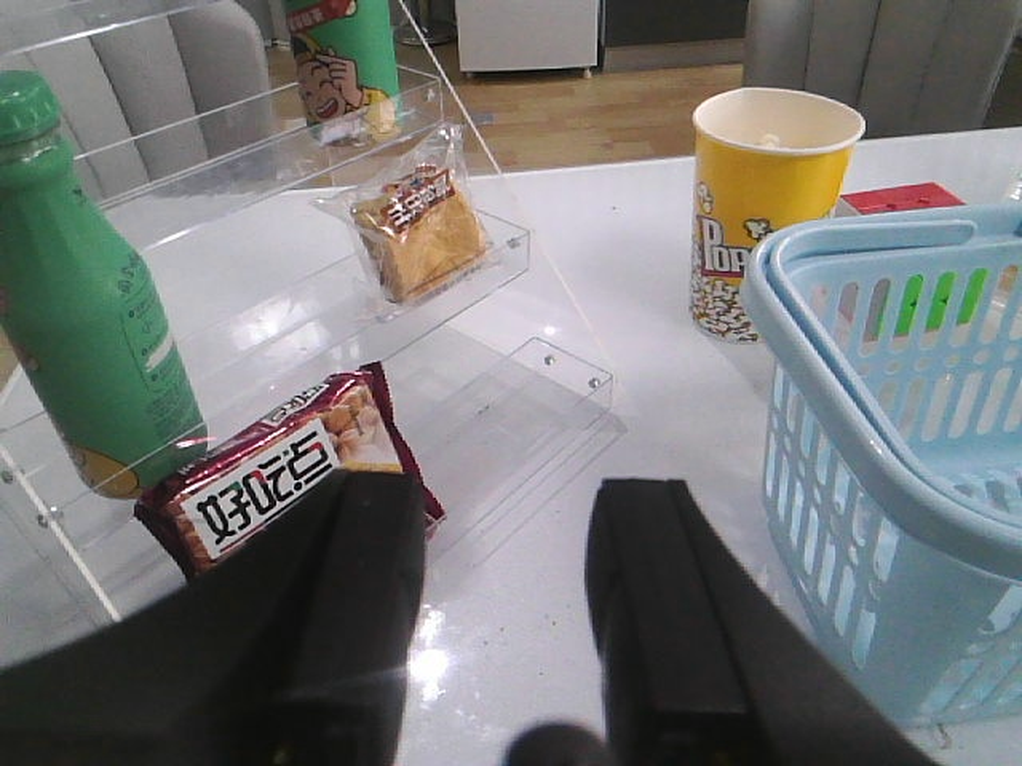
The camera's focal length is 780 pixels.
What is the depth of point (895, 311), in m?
0.459
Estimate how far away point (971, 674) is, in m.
0.356
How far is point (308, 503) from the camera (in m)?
0.103
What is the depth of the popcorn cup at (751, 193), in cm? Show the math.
True size ~ 19.8 cm
Edges: (700, 327), (790, 91)
Size in the image = sqrt((790 - 700)**2 + (327 - 91)**2) = 253 px
Depth = focal length * true size / size in the image = 780 * 19.8 / 253 = 61.0 cm
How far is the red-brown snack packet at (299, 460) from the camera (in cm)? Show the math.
True size ~ 13.9 cm
Edges: (144, 524), (394, 421)
Size in the image = sqrt((394 - 144)**2 + (524 - 421)**2) = 270 px
Depth = focal length * true size / size in the image = 780 * 13.9 / 270 = 40.2 cm
